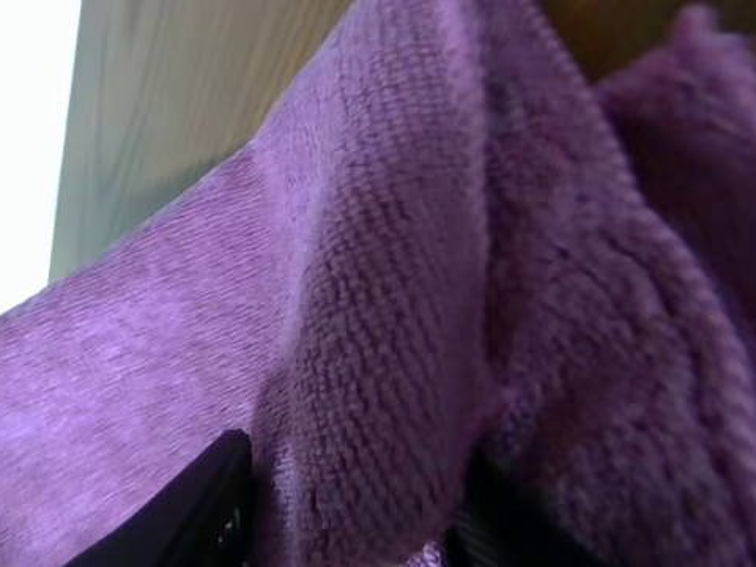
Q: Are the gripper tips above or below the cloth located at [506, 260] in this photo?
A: below
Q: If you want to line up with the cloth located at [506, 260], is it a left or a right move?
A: right
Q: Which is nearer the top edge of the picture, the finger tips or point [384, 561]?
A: the finger tips
